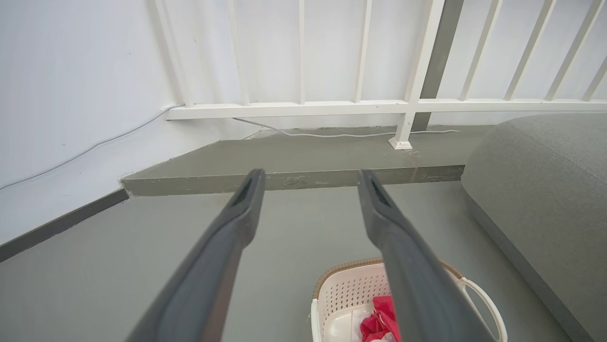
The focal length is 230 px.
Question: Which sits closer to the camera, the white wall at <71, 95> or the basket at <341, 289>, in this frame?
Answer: basket

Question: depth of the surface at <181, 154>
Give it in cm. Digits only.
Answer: 88.3

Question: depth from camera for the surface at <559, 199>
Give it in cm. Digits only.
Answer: 41.4

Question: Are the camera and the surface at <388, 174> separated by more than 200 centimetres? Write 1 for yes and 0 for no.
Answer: 0

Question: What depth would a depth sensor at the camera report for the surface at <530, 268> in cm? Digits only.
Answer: 48.3

